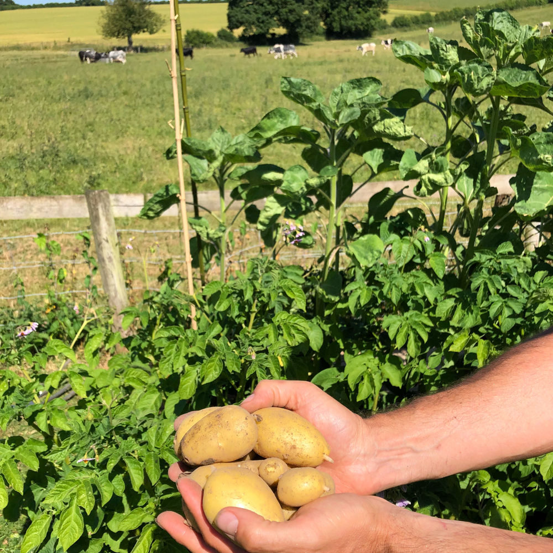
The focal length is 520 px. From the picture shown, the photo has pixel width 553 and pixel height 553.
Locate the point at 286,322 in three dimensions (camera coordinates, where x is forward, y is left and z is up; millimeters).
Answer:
(2227, -44, -198)

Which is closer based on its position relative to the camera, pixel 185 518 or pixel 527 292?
pixel 185 518

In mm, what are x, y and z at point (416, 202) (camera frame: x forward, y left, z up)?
(7641, -2054, 1086)

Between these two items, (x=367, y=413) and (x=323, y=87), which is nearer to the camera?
(x=367, y=413)

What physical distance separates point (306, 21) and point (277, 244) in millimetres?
54599

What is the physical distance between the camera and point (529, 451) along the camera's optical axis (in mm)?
1667

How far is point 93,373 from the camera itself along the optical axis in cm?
234

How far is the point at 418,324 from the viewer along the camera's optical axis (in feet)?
7.23

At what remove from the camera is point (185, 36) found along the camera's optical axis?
164 ft

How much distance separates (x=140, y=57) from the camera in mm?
36531

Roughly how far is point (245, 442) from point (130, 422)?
0.67 meters

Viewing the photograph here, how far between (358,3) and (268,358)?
60.9 m

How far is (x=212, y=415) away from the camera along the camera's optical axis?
5.02 ft

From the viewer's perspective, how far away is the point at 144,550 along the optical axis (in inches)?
69.2

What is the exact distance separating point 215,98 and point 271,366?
1725cm

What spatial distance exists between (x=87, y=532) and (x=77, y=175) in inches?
389

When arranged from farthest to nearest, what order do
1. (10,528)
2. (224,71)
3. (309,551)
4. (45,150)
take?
(224,71)
(45,150)
(10,528)
(309,551)

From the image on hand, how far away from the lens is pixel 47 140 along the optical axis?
13.2m

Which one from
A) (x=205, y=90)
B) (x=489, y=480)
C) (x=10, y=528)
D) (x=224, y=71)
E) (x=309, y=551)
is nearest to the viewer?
(x=309, y=551)

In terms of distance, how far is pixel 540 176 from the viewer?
234 cm

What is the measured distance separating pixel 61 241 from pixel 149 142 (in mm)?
6606

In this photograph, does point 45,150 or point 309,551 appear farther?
point 45,150

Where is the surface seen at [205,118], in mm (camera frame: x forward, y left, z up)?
(15227, 2083, 4629)
